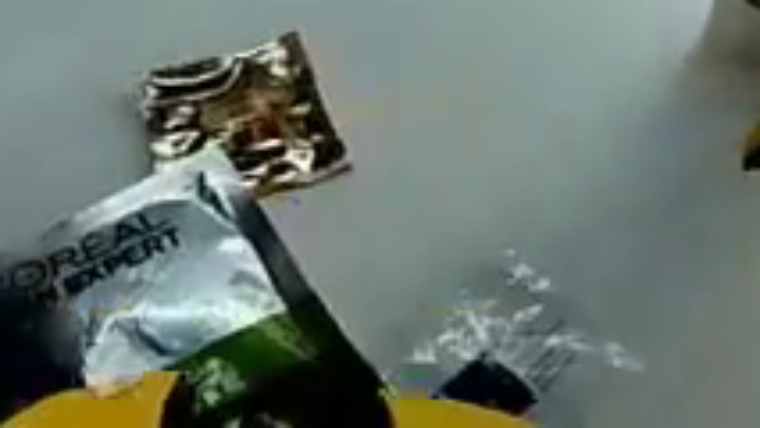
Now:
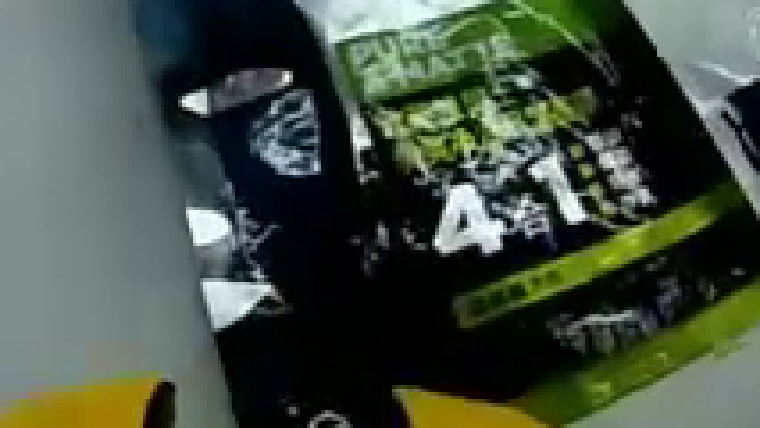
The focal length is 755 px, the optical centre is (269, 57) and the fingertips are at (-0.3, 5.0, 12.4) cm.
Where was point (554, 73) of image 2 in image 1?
[276, 398]
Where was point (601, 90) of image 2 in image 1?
[318, 407]
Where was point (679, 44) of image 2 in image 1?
[392, 346]
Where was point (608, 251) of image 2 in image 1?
out of view
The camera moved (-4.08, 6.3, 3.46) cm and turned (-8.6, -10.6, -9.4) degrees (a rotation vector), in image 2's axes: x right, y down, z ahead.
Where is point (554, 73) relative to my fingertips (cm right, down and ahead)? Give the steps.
Same point in image 1: (276, 398)
Lens distortion: too large to triangulate
Depth by eye ≈ 17.0 cm
Right of the camera ≈ 6.8 cm
Down from the camera ≈ 0.4 cm
From the fingertips = (right, down, depth) − fingertips = (6.8, 0.4, 17.0) − (-0.3, 5.0, 12.4) = (7.1, -4.6, 4.6) cm
Between the fingers? no
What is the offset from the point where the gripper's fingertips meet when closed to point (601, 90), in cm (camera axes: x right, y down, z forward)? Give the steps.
Same point in image 1: (318, 407)
Lens distortion: too large to triangulate
Depth by eye ≈ 16.6 cm
Right of the camera ≈ 7.8 cm
Down from the camera ≈ 0.8 cm
From the fingertips = (right, down, depth) − fingertips = (7.8, 0.8, 16.6) − (-0.3, 5.0, 12.4) = (8.1, -4.2, 4.2) cm
Between the fingers? no
